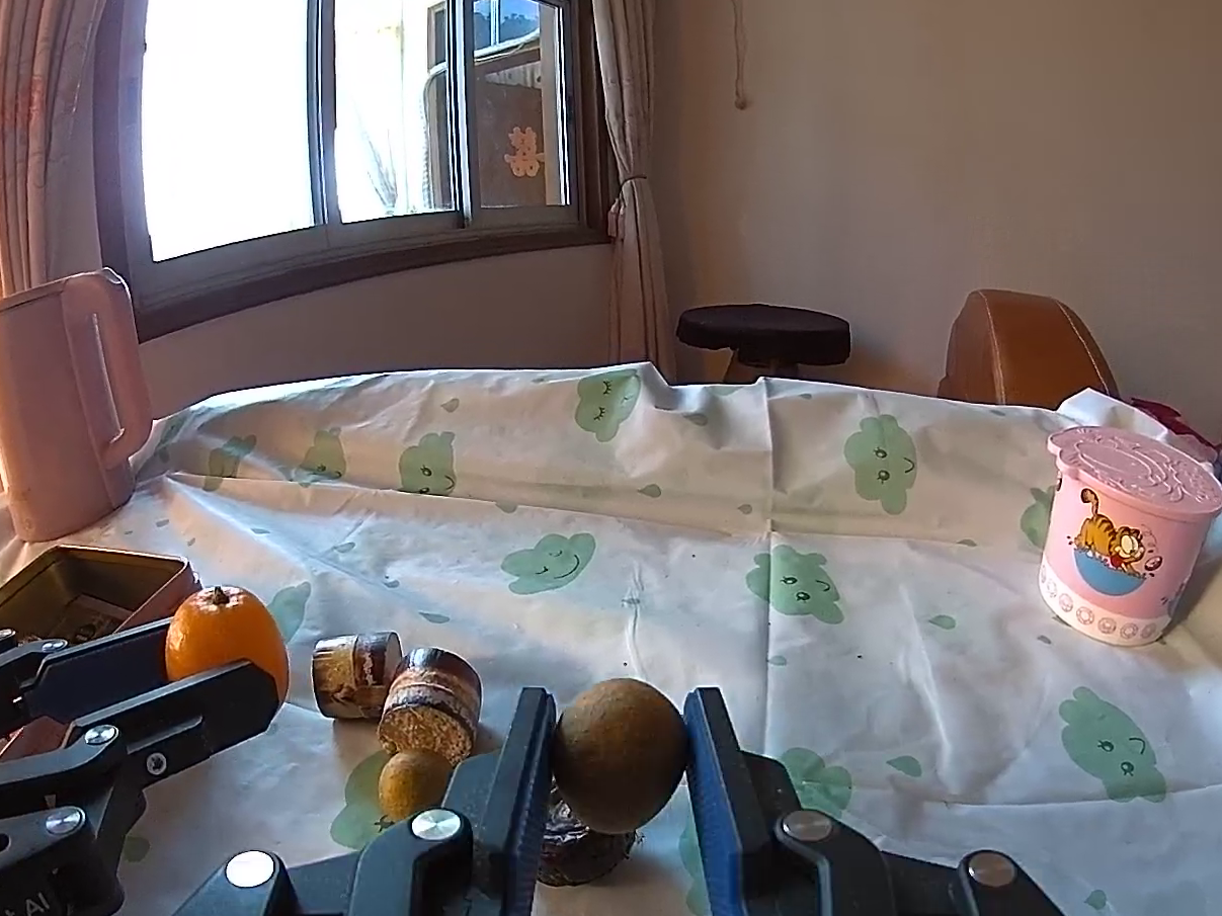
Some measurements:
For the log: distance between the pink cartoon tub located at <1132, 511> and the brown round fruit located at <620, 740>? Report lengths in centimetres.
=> 25 cm or so.
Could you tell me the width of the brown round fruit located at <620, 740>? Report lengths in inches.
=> It measures about 1 in.
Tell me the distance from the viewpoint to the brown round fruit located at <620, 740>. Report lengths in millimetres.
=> The depth is 104 mm.
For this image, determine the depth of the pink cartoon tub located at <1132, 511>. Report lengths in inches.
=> Somewhere near 8 in.
